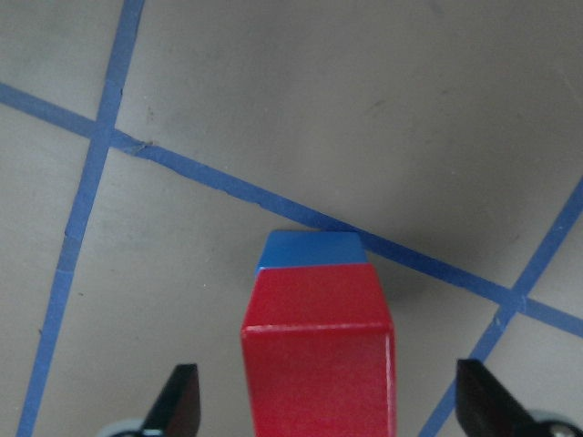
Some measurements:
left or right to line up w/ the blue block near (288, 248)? left
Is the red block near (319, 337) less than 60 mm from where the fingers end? yep
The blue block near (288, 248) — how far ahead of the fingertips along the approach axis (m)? 0.047
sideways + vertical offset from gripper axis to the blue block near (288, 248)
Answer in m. left by 0.014, then up by 0.039
